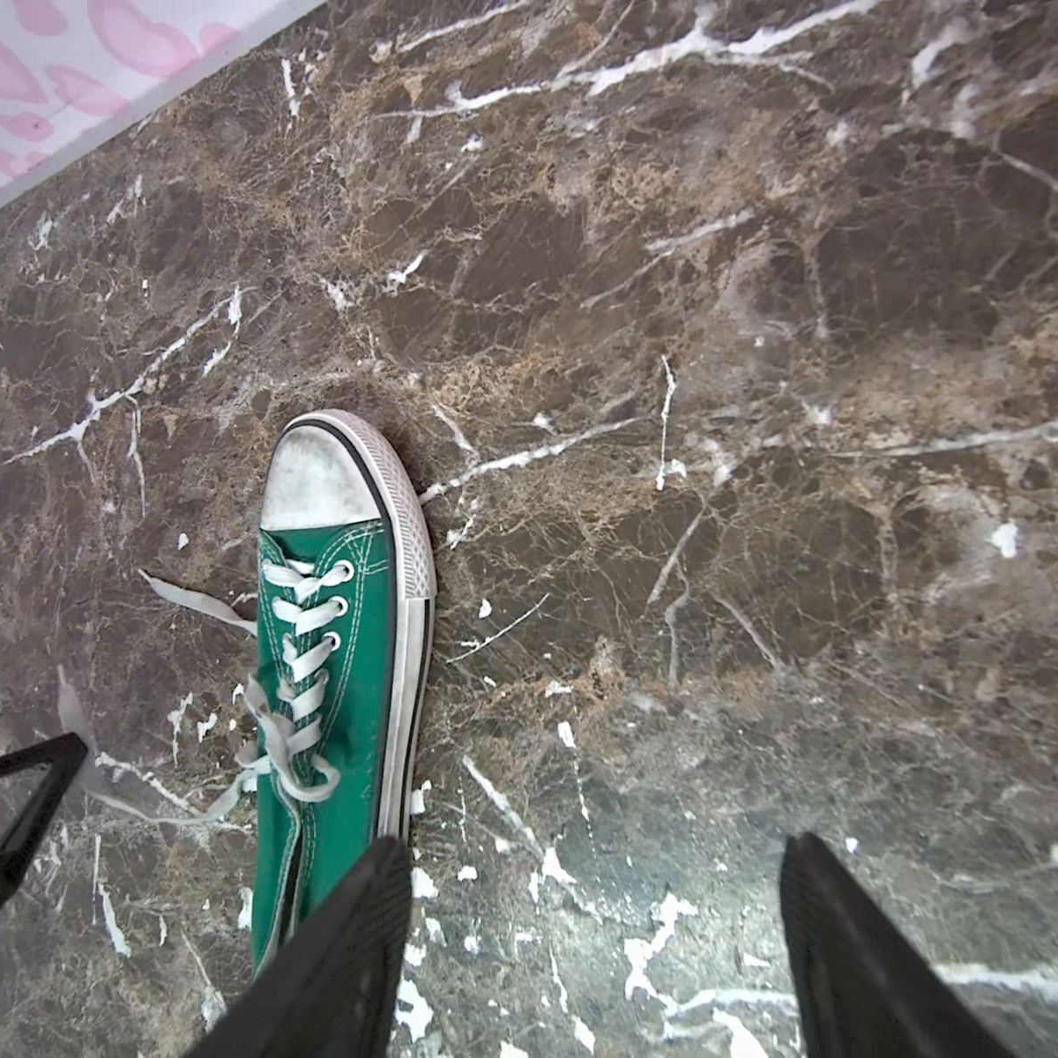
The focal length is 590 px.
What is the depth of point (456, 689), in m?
0.296
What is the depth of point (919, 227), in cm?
22.5
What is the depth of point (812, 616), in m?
0.233
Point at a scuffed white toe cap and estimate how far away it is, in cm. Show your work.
Location: (316, 482)
Opposite edges: (312, 426), (321, 527)
Size in the image = √((321 − 312)² + (527 − 426)²) = 101 px
Physical size ≈ 4.6 cm
Depth = focal length × physical size / size in the image = 590 × 4.6 / 101 = 26.9 cm
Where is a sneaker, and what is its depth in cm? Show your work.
Location: (346, 545)
Opposite edges: (249, 684), (420, 698)
Size in the image = √((420 − 249)² + (698 − 684)²) = 172 px
Physical size ≈ 8.6 cm
Depth = focal length × physical size / size in the image = 590 × 8.6 / 172 = 29.5 cm
